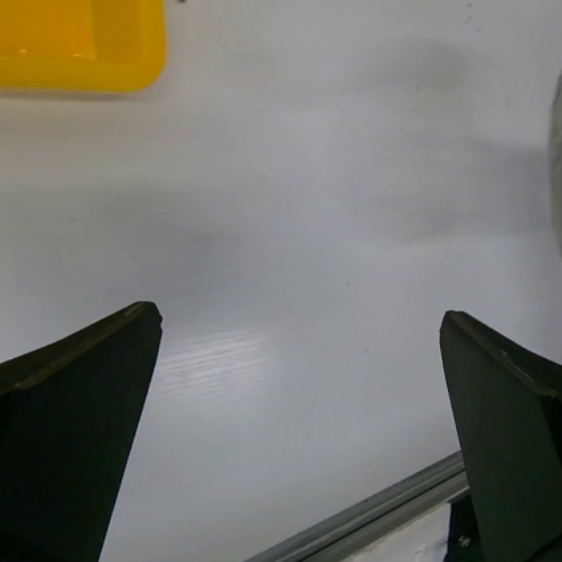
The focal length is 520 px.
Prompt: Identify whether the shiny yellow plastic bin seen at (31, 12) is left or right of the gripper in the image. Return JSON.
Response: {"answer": "left"}

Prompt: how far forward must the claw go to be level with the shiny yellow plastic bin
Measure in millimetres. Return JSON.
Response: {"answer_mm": 160}

